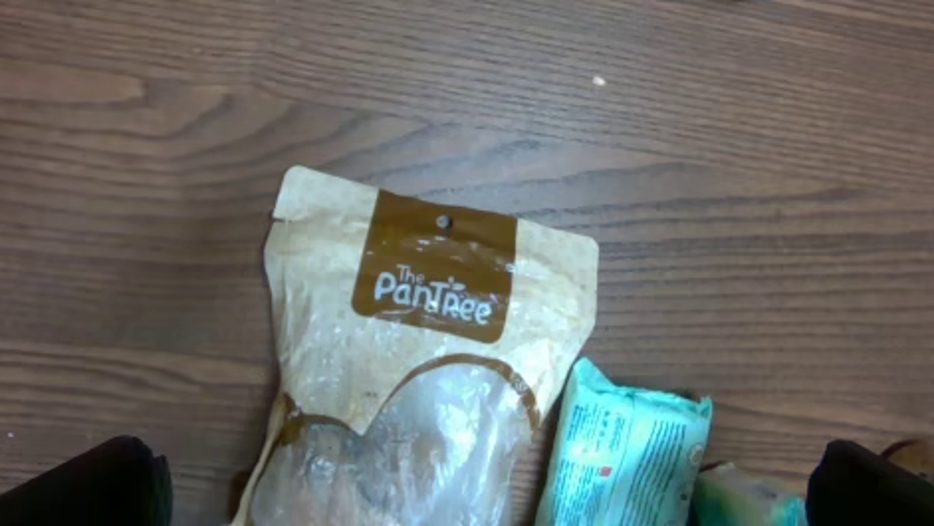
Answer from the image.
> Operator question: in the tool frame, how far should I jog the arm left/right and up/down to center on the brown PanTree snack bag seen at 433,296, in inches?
0.6 left, then 2.9 down
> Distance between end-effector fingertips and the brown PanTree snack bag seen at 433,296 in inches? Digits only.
7.6
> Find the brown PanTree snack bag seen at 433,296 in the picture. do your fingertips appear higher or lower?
lower
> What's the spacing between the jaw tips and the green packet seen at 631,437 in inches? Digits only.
9.0
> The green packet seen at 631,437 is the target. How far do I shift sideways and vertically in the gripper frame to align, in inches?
3.1 right, then 5.6 down
